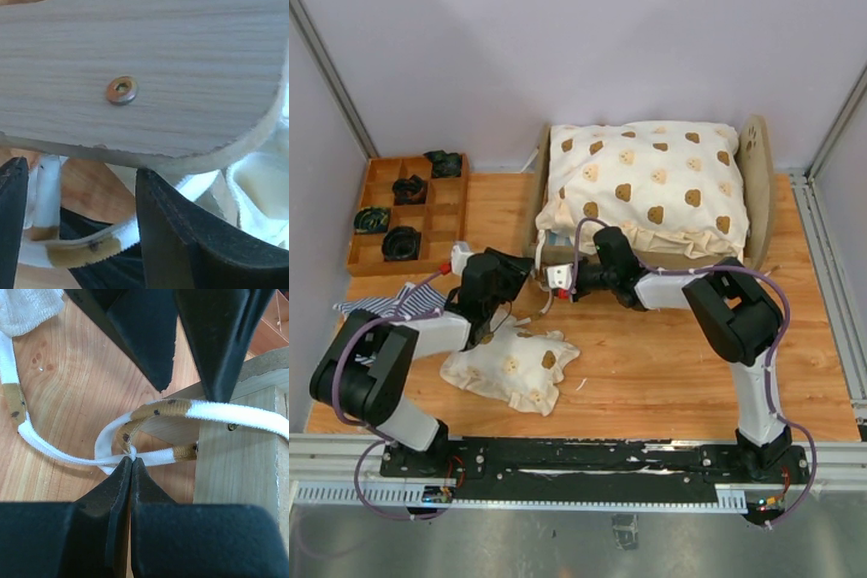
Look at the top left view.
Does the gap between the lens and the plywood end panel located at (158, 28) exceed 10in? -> No.
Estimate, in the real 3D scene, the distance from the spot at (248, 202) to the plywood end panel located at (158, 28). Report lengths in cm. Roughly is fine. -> They're about 12cm apart.
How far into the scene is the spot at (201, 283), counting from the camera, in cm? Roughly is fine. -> 7cm from the camera.
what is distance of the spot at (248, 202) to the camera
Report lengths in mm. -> Somewhere near 239mm.
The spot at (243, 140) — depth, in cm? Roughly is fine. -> That's 13cm.
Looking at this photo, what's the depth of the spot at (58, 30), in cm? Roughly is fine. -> I'd say 18cm.
